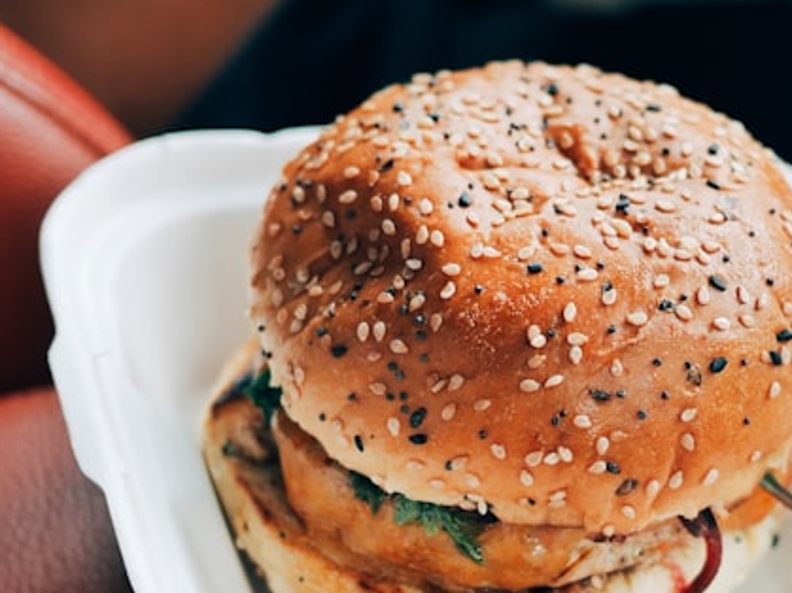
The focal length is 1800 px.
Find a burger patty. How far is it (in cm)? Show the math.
Position in the image: (424, 527)
Edge pixels: (220, 433), (658, 554)
Size in pixels = √((658 - 220)² + (554 - 433)²) = 454 px
Actual size ≈ 8.9 cm
Depth = focal length × actual size / size in pixels = 1800 × 8.9 / 454 = 35.3 cm
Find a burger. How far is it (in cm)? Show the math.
Position in the image: (522, 369)
Edge pixels: (267, 578), (772, 159)
Size in pixels = √((772 - 267)² + (578 - 159)²) = 656 px
Actual size ≈ 12.3 cm
Depth = focal length × actual size / size in pixels = 1800 × 12.3 / 656 = 33.8 cm
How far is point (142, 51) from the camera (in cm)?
48.8
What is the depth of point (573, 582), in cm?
35.6
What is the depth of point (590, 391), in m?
0.32
